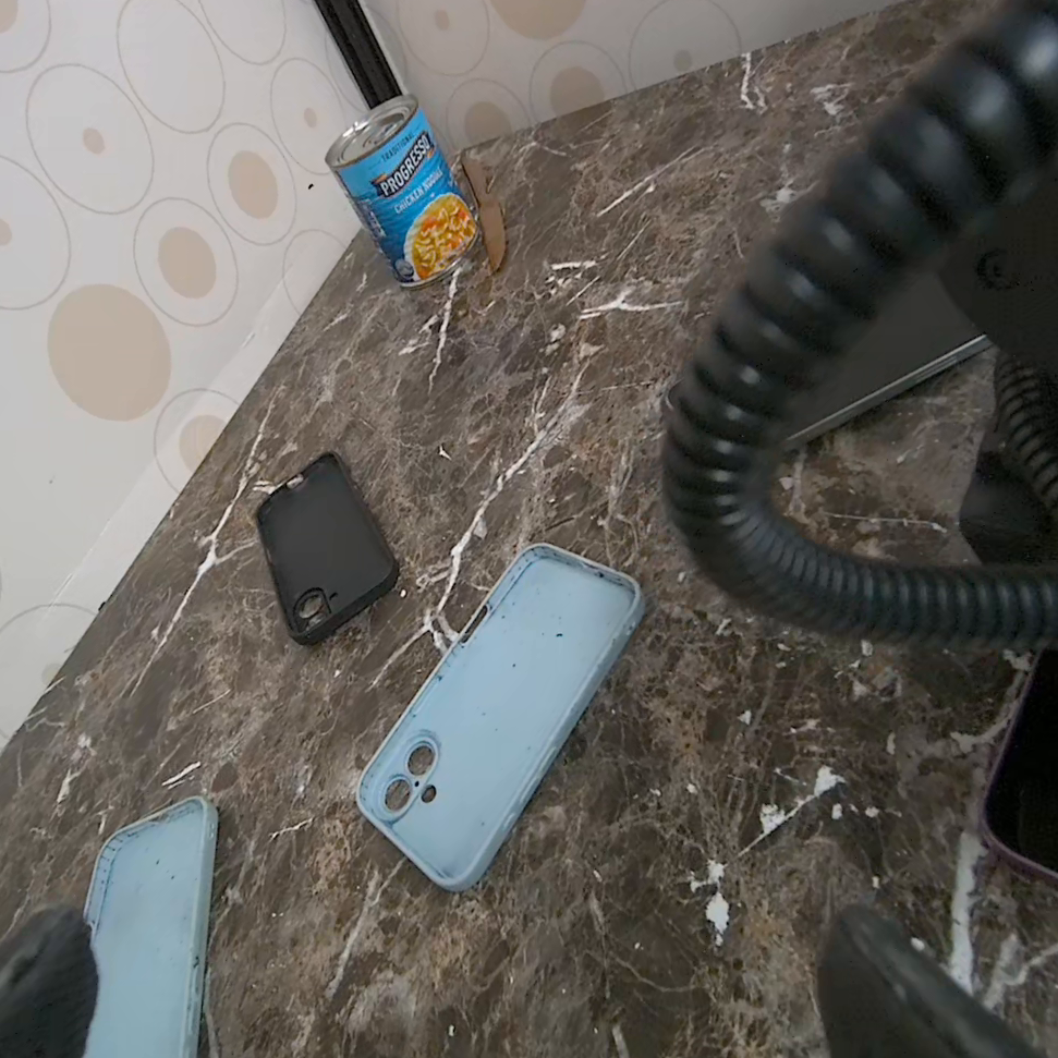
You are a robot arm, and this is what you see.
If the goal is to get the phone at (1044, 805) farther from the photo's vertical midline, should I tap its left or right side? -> Left.
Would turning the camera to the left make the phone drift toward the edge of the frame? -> Yes.
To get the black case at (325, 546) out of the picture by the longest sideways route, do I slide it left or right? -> Right.
